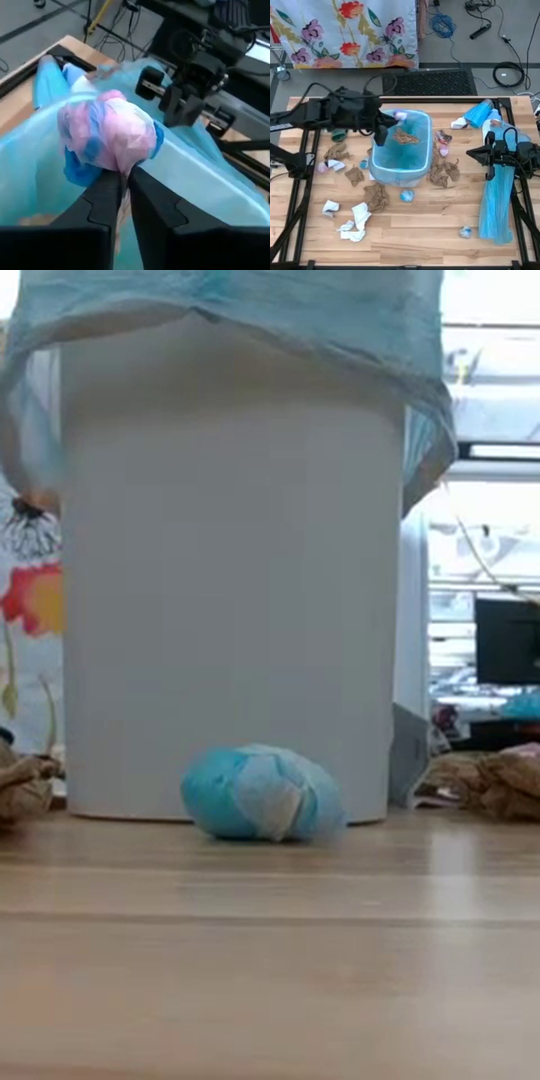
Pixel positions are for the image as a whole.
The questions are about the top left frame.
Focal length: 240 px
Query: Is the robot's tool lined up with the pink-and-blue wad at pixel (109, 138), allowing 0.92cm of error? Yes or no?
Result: No
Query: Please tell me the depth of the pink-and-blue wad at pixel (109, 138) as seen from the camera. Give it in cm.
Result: The pink-and-blue wad at pixel (109, 138) sits about 10.4cm away.
